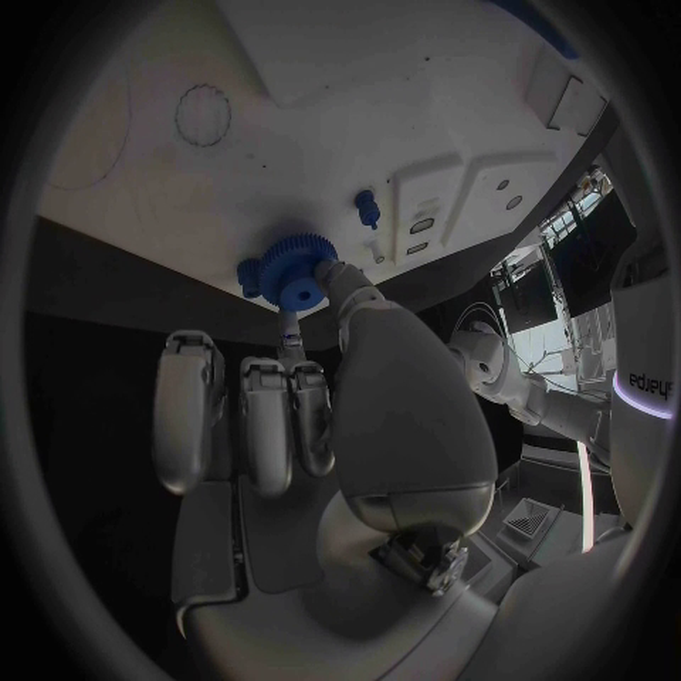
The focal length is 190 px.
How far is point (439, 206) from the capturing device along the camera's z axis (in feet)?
0.434

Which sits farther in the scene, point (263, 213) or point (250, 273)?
point (250, 273)

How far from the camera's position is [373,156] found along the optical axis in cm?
8.9

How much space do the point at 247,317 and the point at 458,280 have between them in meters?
0.470

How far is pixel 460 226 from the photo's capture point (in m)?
0.171

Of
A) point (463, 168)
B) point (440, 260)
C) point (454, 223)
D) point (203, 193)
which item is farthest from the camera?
point (440, 260)

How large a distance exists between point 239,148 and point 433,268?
0.315 metres

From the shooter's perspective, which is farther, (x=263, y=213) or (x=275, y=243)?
(x=275, y=243)

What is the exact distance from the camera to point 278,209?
4.13 inches

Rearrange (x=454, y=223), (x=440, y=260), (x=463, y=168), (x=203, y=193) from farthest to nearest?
(x=440, y=260) → (x=454, y=223) → (x=463, y=168) → (x=203, y=193)

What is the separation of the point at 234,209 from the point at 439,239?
205 mm

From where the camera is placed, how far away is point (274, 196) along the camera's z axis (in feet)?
0.313

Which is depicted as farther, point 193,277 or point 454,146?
point 193,277

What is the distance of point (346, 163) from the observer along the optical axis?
0.296 feet

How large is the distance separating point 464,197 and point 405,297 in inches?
11.21

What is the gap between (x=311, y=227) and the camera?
0.130 meters

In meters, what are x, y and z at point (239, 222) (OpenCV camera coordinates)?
(-0.060, -0.059, 0.101)

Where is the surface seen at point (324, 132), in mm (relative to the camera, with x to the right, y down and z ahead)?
(-6, -79, 70)

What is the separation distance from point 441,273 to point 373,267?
7.68 inches

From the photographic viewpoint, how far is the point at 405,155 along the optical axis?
0.299ft

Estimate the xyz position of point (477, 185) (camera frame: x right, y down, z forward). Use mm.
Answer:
(117, -103, 111)

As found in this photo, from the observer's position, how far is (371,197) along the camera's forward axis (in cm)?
11.4
